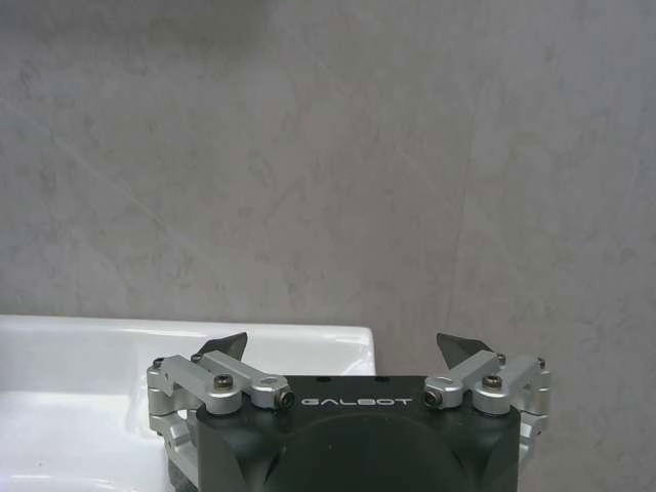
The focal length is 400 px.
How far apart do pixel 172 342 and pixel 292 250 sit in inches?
5.58

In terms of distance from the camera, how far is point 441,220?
0.38 m

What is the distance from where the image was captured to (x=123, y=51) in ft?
1.08

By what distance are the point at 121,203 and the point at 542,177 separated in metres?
0.39

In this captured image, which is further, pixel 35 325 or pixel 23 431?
pixel 35 325

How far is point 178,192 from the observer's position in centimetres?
36.0

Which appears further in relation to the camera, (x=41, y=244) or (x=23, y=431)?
(x=41, y=244)

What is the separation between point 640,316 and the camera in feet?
1.34

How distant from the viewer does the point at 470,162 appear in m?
0.36

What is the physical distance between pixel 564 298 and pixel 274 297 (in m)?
0.29

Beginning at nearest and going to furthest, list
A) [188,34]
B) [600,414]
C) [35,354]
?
[188,34], [35,354], [600,414]

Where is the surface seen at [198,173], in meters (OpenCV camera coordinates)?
(-0.112, -0.068, 0.356)

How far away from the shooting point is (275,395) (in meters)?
0.12

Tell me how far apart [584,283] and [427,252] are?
0.17 meters

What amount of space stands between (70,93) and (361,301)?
318 millimetres

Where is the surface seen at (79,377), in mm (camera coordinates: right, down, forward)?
(-228, 120, 368)

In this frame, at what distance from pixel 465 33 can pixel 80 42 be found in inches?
12.65

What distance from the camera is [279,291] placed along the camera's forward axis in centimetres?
38.9

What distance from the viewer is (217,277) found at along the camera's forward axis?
383 mm

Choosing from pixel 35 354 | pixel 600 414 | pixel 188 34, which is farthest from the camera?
pixel 600 414

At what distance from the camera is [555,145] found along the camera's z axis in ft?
1.18

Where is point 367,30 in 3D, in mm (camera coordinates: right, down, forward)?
(37, -183, 331)
